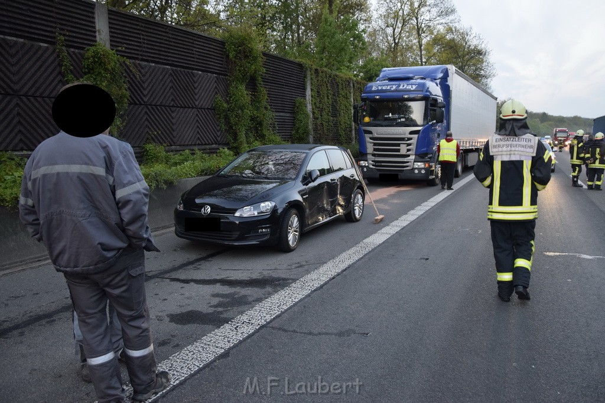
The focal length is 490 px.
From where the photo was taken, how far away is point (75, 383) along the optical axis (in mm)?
3277

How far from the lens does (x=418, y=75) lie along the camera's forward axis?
16.3 meters

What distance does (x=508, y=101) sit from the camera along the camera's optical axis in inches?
186

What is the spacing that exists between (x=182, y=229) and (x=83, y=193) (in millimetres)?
4269

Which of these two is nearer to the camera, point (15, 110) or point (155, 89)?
point (15, 110)

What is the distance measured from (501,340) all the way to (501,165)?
69.5 inches

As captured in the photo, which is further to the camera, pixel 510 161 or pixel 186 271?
pixel 186 271

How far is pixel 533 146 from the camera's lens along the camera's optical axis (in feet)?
15.4

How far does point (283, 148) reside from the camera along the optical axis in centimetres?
833

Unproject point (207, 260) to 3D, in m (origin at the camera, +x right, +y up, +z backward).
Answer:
(-1.28, -0.79, -6.52)

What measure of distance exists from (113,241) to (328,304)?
2517mm

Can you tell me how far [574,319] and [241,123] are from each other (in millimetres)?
11709

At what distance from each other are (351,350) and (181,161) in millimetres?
8680

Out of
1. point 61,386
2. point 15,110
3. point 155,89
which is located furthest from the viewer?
point 155,89

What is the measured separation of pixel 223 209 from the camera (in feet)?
21.4

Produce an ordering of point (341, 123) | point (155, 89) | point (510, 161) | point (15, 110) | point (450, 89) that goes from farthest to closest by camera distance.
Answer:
point (341, 123) > point (450, 89) > point (155, 89) > point (15, 110) > point (510, 161)

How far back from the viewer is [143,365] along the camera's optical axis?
299 centimetres

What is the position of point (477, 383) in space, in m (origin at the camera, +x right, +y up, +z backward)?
(1.16, -1.21, -3.23)

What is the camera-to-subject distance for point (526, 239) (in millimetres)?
4750

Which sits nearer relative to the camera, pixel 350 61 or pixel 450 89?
pixel 450 89

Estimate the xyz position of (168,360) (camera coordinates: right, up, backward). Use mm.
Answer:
(-981, -1165, -3576)

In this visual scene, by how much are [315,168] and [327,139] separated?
14399 millimetres

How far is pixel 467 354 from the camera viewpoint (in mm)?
3666
